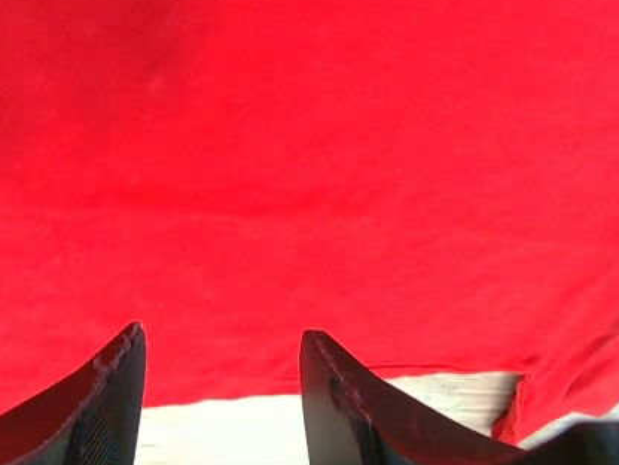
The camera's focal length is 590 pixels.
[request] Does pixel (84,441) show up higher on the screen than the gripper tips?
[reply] no
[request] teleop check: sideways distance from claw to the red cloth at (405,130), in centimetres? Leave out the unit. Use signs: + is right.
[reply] 6.2
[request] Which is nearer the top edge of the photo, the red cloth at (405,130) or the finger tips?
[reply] the red cloth at (405,130)
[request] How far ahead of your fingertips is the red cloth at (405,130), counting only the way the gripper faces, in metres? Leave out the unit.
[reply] 0.086
